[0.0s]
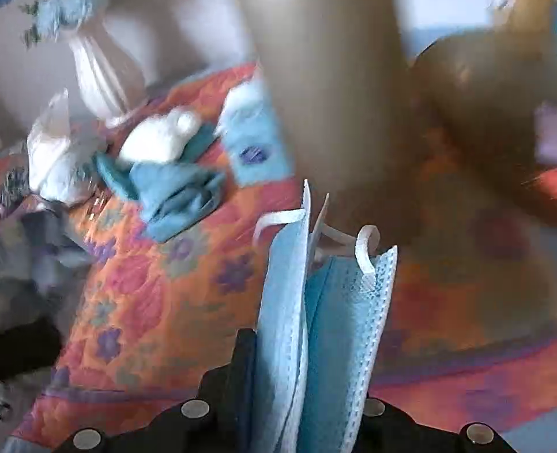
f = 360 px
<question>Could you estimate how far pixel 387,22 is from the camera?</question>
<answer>about 5 inches</answer>
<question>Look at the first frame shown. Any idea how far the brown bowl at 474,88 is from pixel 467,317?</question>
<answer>about 9 inches</answer>
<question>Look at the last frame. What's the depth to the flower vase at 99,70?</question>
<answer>about 16 inches</answer>
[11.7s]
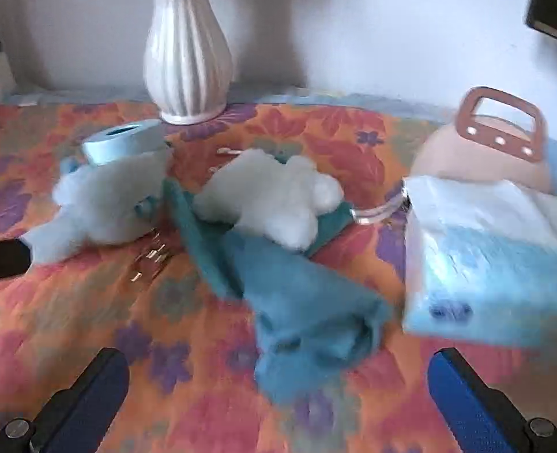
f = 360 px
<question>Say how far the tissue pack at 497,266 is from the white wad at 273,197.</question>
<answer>about 5 inches</answer>
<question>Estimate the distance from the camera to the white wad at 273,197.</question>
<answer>about 9 inches</answer>
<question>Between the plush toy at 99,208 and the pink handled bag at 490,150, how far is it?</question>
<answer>about 10 inches</answer>
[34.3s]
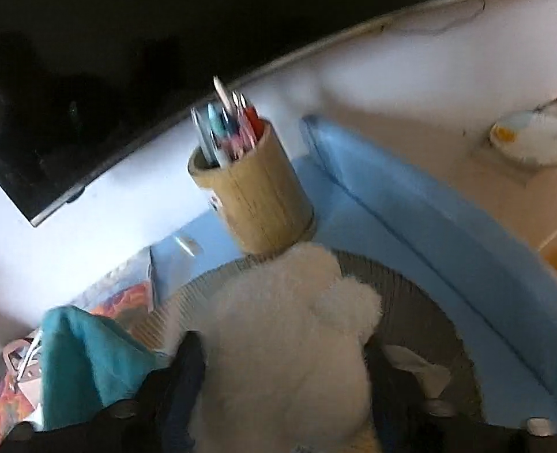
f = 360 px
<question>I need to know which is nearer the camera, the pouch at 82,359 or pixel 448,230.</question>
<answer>the pouch at 82,359</answer>
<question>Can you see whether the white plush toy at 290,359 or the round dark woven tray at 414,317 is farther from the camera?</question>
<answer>the round dark woven tray</answer>
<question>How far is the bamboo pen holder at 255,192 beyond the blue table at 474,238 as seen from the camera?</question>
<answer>about 5 inches</answer>
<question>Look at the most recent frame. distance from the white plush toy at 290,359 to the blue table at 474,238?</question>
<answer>about 7 inches</answer>
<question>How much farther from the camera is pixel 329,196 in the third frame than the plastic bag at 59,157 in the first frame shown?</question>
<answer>5 inches</answer>
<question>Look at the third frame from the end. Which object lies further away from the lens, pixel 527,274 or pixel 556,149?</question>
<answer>pixel 556,149</answer>
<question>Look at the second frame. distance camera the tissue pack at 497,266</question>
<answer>about 6 inches</answer>
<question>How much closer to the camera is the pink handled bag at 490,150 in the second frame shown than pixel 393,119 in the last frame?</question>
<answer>14 inches</answer>
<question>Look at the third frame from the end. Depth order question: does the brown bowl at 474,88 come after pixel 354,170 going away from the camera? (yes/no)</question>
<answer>yes</answer>
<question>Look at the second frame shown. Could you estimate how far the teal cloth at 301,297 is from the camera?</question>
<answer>about 7 inches</answer>
